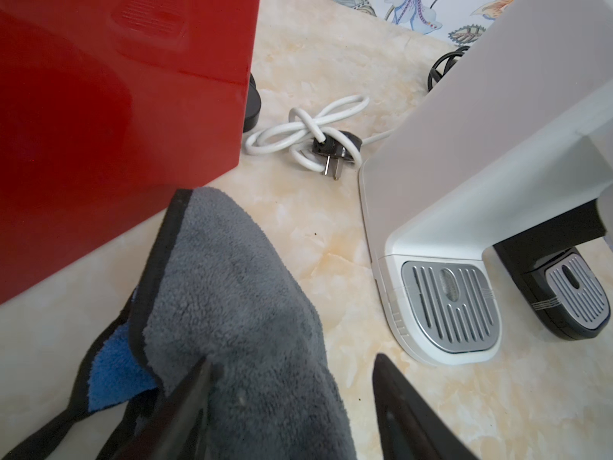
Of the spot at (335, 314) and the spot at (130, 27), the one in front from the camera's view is the spot at (130, 27).
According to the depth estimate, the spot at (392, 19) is 53.2 cm from the camera.
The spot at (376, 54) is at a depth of 41.8 cm.
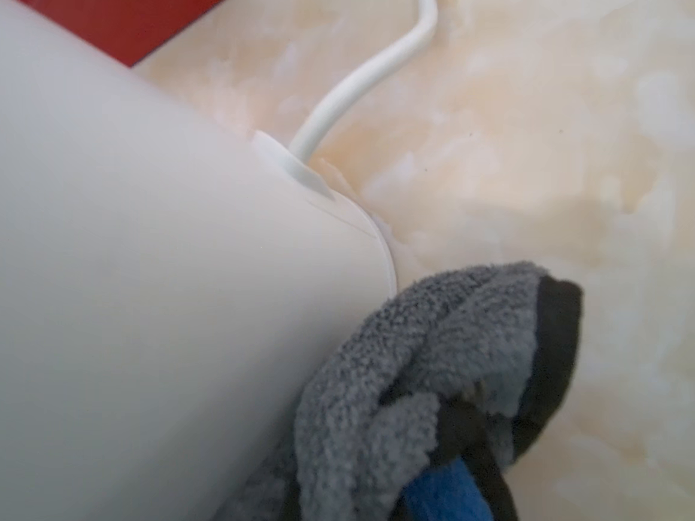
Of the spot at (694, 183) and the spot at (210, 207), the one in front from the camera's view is the spot at (210, 207).
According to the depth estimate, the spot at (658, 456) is 11.5 cm from the camera.
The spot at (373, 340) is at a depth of 8.1 cm.
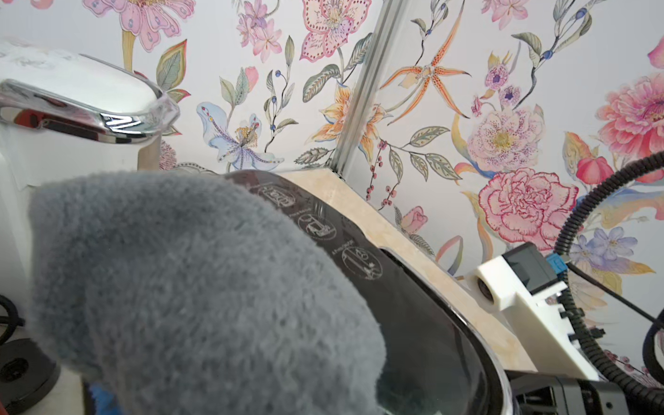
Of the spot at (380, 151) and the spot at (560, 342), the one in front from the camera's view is the spot at (560, 342).
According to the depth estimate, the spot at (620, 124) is 48.7 cm from the camera.
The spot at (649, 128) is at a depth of 46.7 cm.
